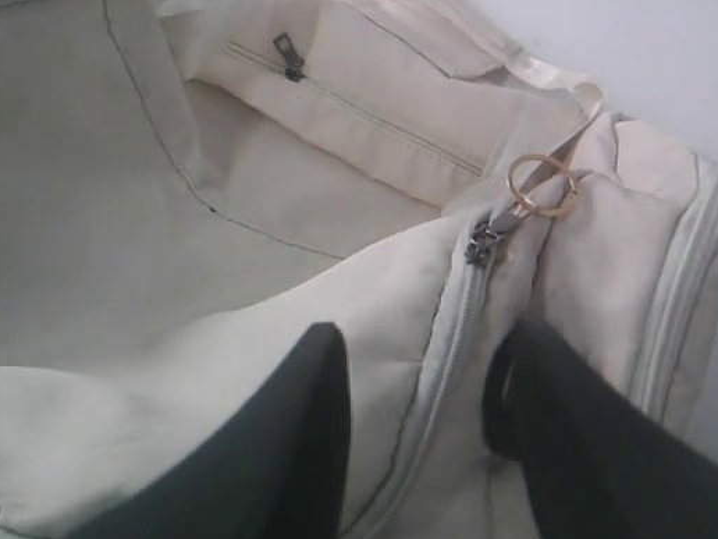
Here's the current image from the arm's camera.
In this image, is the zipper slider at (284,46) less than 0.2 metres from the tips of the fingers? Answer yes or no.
no
